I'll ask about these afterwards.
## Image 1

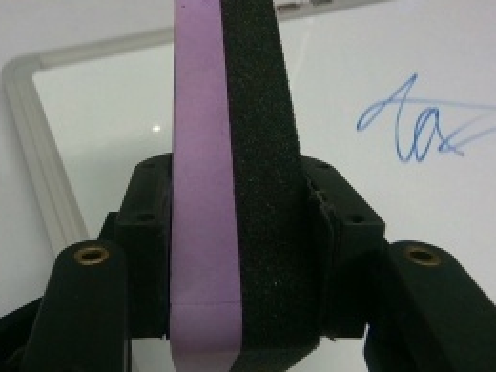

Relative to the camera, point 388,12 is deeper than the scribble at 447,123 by 7.5 cm.
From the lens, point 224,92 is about 10.0 cm away.
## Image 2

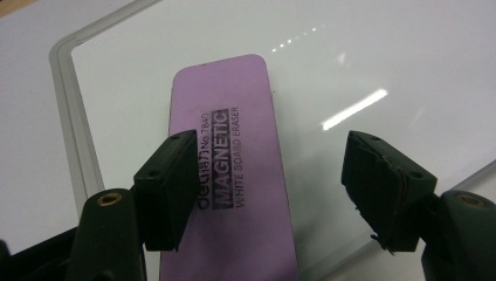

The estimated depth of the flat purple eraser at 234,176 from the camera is 9.7 cm.
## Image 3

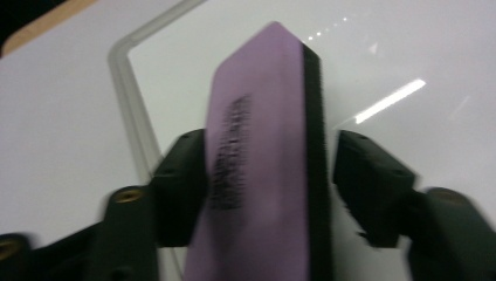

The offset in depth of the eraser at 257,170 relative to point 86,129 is -10.9 cm.
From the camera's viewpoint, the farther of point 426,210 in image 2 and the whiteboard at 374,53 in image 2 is the whiteboard at 374,53 in image 2.
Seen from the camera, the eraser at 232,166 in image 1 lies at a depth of 9.3 cm.
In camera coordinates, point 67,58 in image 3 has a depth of 24.5 cm.
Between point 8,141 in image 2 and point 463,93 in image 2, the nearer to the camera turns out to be point 463,93 in image 2.
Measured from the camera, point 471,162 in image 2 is 12.0 cm away.
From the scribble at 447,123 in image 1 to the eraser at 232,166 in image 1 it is 23.3 cm.
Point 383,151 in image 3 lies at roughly 8.1 cm from the camera.
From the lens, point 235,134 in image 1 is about 9.6 cm away.
